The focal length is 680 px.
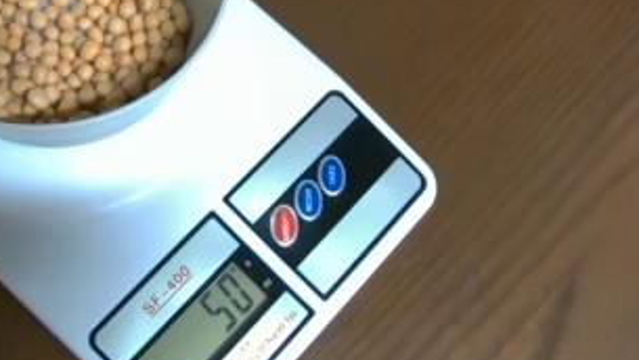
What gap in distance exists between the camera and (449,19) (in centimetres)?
34.0

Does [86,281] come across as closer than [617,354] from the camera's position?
Yes

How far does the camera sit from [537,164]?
32.6 centimetres

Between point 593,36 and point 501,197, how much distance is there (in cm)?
10.0

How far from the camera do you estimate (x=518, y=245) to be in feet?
1.016

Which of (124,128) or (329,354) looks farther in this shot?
(329,354)

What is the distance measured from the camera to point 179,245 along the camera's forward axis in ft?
0.817

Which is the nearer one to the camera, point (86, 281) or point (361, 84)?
point (86, 281)

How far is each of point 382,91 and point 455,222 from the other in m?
0.067

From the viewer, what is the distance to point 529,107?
1.098 ft

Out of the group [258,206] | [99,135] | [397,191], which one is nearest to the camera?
[99,135]

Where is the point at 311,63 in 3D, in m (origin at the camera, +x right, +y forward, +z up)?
(-0.005, 0.289, 0.047)

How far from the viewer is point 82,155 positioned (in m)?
0.230

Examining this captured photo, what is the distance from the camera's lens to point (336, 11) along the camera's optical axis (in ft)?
1.071

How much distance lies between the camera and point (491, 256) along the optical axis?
305 millimetres

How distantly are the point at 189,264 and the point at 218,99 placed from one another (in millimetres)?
67

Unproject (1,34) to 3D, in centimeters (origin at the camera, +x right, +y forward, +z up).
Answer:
(-11.3, 23.0, 5.2)

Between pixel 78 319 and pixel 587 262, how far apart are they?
0.216m

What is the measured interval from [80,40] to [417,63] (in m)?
0.156

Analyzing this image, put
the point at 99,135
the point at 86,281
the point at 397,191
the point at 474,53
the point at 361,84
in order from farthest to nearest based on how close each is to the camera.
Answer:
the point at 474,53 → the point at 361,84 → the point at 397,191 → the point at 86,281 → the point at 99,135

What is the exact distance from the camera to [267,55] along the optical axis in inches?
11.18

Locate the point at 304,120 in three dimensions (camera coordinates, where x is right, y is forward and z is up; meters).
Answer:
(-0.007, 0.280, 0.024)

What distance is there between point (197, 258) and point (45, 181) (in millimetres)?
63
